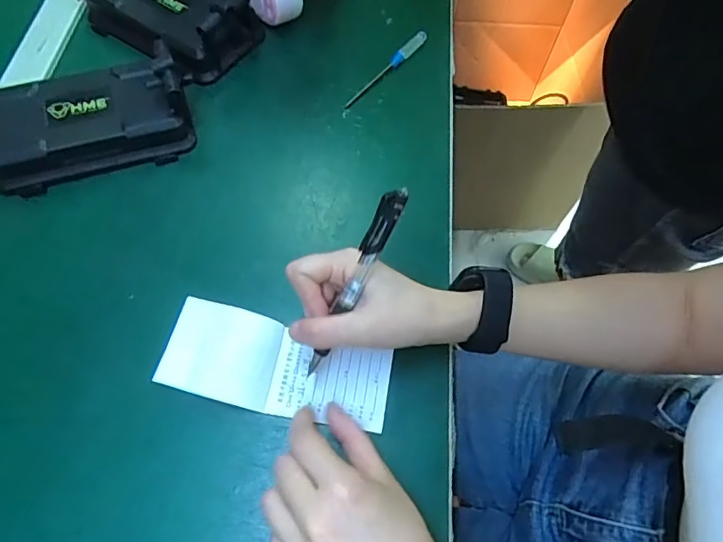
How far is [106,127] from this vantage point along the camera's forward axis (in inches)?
16.98

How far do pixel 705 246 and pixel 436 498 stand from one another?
374 mm

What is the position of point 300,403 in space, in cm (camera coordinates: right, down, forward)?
(-4.5, 9.6, 36.3)

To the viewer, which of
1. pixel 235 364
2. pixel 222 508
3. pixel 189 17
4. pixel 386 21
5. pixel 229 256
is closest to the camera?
pixel 222 508

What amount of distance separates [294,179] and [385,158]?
8.8 cm

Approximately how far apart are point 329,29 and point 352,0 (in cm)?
5.4

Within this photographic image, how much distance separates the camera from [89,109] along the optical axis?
0.44 metres

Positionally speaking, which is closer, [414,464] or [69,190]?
[414,464]

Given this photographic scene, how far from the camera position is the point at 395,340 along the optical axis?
338mm

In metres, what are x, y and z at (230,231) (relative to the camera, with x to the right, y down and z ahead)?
(-0.113, -0.034, 0.433)

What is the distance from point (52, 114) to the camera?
0.43 m

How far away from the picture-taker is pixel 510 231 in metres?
1.22

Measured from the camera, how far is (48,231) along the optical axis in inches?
16.45

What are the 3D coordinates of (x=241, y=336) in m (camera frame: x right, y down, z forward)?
(-0.091, 0.050, 0.379)

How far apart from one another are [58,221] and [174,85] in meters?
0.15

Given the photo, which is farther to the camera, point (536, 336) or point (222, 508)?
point (536, 336)

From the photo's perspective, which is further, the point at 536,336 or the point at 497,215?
the point at 497,215

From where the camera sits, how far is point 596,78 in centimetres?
107.0

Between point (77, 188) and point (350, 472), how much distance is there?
34.3cm

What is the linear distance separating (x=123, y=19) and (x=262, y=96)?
6.51 inches

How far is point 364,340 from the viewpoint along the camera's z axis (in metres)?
0.33

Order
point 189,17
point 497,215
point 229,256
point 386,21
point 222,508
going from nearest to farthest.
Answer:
point 222,508, point 229,256, point 189,17, point 386,21, point 497,215

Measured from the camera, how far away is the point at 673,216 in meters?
0.47
